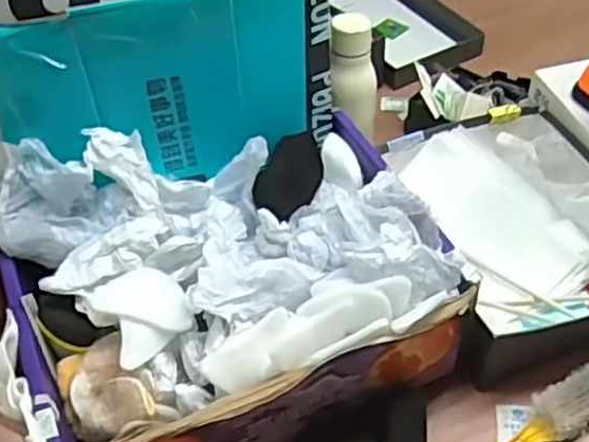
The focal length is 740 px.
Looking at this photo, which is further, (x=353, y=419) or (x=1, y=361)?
(x=353, y=419)

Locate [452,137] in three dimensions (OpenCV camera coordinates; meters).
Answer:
(0.196, -0.103, 0.915)

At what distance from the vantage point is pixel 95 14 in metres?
0.670

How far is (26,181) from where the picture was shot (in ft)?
2.409

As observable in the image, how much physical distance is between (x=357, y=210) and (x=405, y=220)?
4.8 cm

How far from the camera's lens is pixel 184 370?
2.215 feet

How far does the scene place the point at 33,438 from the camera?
0.566 m

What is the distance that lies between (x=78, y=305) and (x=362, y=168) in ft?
1.099

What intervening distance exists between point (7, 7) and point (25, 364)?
30.3 cm

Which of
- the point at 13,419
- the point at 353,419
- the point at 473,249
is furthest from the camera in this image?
the point at 473,249

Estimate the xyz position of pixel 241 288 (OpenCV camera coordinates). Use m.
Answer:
(-0.047, 0.060, 0.663)

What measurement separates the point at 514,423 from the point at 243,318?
0.999 feet

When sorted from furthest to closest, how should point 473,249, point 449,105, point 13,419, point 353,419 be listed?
point 449,105
point 473,249
point 353,419
point 13,419

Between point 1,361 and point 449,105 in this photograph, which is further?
point 449,105

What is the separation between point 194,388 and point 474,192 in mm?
419

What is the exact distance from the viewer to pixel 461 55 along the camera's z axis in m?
1.183

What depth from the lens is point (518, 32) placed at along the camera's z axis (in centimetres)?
119.7

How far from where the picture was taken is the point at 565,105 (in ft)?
3.010

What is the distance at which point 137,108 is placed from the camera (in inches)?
29.17

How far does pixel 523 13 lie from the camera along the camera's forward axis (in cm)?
122.1

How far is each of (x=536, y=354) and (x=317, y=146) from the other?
0.329 meters

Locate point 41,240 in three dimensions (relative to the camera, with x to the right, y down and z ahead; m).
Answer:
(-0.239, 0.019, 0.719)

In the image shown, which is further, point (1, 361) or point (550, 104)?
point (550, 104)
